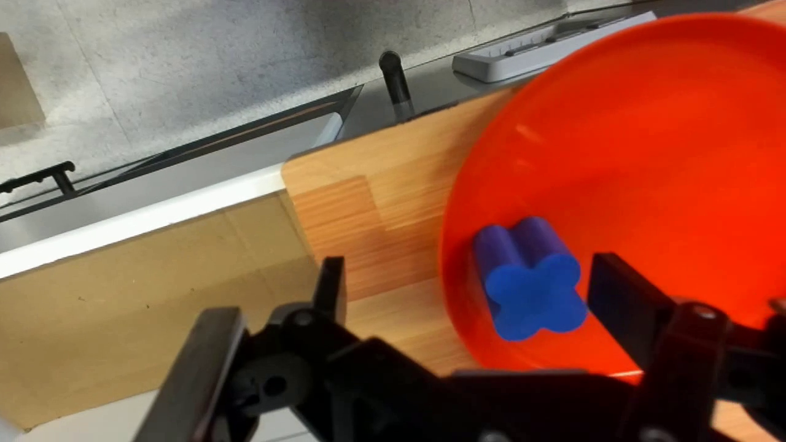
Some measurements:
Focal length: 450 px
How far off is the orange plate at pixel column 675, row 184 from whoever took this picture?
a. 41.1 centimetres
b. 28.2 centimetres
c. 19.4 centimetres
c
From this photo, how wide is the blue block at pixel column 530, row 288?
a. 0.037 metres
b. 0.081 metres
a
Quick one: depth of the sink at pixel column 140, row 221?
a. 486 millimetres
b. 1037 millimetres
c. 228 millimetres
c
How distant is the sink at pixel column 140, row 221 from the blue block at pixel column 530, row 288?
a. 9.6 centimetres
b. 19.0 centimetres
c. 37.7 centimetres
b
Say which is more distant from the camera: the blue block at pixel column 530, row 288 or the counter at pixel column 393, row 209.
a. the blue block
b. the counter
b
